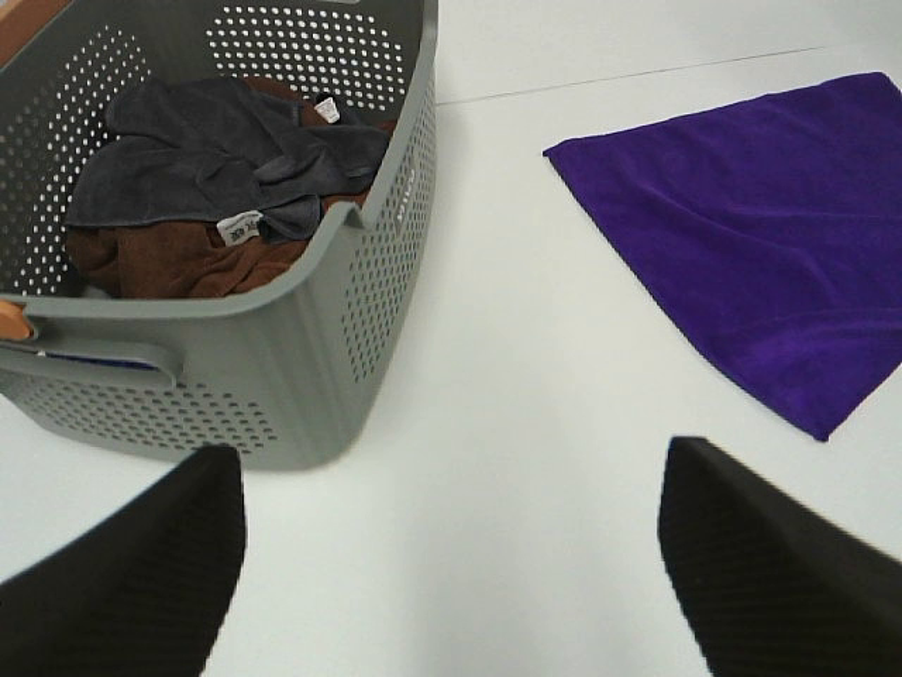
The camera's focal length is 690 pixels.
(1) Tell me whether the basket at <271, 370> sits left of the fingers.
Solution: yes
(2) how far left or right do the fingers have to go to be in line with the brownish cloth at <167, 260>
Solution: left by 18.2cm
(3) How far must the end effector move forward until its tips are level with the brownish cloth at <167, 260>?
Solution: 34.5cm
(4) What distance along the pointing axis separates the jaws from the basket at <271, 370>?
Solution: 20.1cm
